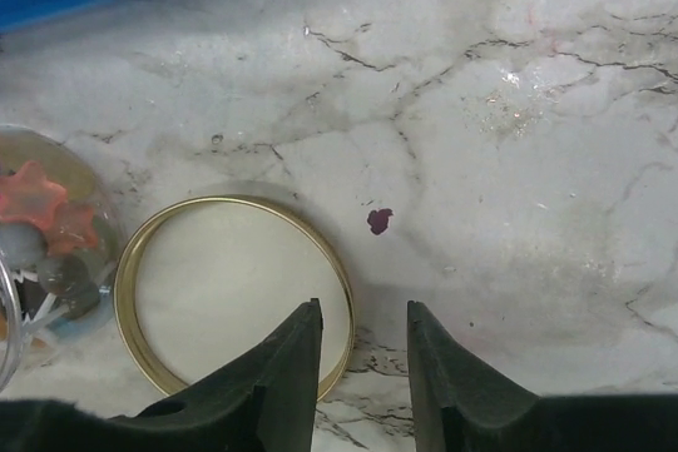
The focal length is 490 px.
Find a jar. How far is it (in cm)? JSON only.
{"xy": [48, 228], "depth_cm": 15.1}
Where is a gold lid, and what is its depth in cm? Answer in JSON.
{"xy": [166, 380], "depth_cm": 18.9}
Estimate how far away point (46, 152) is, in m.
0.161
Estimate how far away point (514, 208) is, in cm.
16.0
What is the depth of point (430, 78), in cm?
15.1
